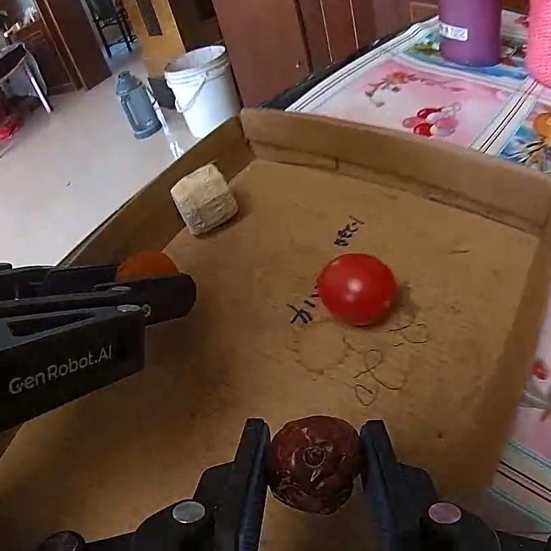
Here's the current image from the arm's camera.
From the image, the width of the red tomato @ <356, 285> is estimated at 0.032 m.
